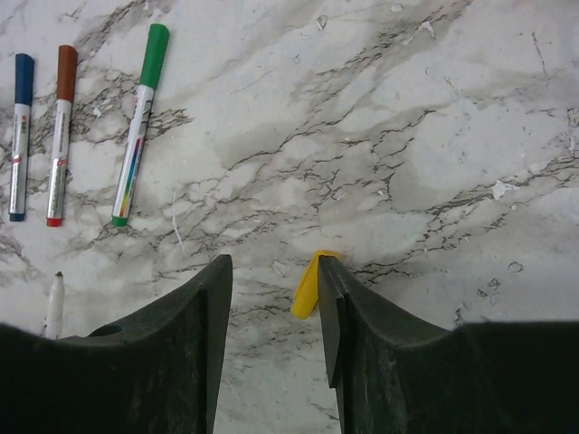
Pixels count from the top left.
(1) Need the farther of pixel (220,320) and pixel (381,102) from the camera. Tell me briefly.
Solution: In this photo, of pixel (220,320) and pixel (381,102), the more distant one is pixel (381,102).
(2) What's nearer the camera in this picture, pixel (64,80) or pixel (361,231)? Tell me briefly.
Solution: Of pixel (64,80) and pixel (361,231), the one in front from the camera's view is pixel (361,231).
(3) Judging by depth only, is pixel (348,112) nearer to the viewer than pixel (179,148)?
Solution: yes
(4) Would you say pixel (490,144) lies more than 30 cm from where the camera is?
Solution: no
